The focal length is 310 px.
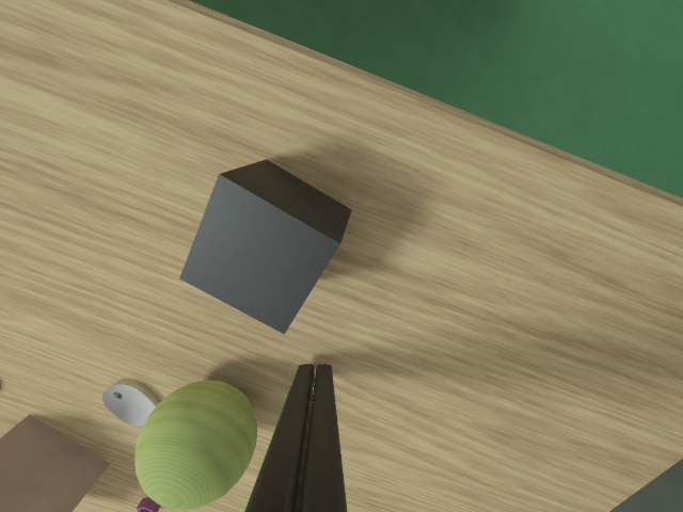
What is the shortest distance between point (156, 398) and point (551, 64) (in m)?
0.796

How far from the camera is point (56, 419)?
0.494 ft

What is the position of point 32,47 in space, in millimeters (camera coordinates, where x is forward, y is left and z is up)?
(84, 85, 57)

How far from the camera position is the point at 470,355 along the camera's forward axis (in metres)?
0.107

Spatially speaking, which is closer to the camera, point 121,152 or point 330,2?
point 121,152

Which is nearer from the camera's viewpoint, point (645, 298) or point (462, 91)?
point (645, 298)

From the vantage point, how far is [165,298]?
0.370 feet

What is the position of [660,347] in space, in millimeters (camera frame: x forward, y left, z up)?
(97, -102, -29)

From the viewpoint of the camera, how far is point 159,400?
13.5 centimetres

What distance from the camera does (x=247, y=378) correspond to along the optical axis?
124 millimetres

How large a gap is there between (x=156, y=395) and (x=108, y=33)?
5.24 inches

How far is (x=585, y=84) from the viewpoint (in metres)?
0.597

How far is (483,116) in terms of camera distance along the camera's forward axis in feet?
2.095

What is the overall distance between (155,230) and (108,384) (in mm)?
84

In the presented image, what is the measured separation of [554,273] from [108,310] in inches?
6.21

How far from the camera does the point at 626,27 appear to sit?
0.556 meters

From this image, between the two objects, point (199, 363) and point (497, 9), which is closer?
point (199, 363)
